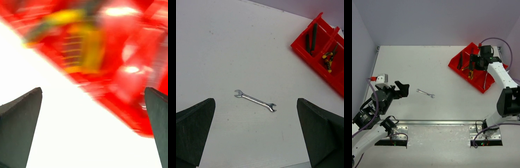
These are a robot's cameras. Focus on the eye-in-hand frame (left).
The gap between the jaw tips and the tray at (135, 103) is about 16.3 centimeters.
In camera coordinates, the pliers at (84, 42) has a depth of 25.2 centimeters.
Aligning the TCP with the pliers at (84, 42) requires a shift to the left.
